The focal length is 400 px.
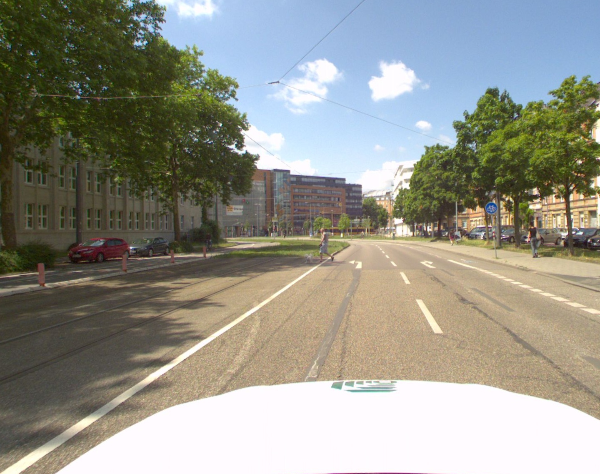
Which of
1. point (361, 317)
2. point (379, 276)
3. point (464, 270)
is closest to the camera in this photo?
point (361, 317)

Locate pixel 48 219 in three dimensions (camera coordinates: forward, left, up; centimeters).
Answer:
(3656, 2009, 144)

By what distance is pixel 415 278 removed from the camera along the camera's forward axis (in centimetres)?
1269

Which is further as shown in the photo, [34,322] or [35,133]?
[35,133]

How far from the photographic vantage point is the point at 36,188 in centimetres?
3539

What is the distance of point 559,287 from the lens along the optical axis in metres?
10.4

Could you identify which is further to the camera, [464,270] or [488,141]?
[488,141]

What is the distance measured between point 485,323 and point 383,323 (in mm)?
1699

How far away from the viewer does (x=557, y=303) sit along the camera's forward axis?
7937mm

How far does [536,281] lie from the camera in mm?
11641

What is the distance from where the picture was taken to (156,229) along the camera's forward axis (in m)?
52.3

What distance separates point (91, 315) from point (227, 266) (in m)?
10.4

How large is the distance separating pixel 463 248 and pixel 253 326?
2647 cm

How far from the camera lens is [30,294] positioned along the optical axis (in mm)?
12117

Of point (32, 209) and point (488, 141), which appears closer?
point (488, 141)

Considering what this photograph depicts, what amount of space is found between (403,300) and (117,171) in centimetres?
3751

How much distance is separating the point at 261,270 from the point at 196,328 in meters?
9.64

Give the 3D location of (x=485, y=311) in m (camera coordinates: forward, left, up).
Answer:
(7.26, -3.53, -1.40)

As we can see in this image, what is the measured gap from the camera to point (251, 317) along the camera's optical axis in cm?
774

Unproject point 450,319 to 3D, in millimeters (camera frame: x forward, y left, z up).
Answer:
(6762, -2643, -1426)

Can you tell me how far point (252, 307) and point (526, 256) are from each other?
16.6m

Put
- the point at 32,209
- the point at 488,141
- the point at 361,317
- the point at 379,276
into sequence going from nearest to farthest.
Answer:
the point at 361,317 < the point at 379,276 < the point at 488,141 < the point at 32,209

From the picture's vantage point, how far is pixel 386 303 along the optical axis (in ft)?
27.9
